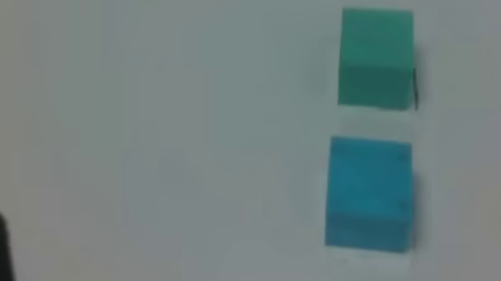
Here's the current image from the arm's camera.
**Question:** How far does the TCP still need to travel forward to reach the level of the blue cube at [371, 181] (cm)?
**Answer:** around 20.9 cm

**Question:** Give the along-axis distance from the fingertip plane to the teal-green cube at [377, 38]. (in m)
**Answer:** around 0.277 m

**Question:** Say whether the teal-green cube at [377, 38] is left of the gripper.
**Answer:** no

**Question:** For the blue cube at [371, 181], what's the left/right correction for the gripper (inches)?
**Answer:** right: 2.4 in

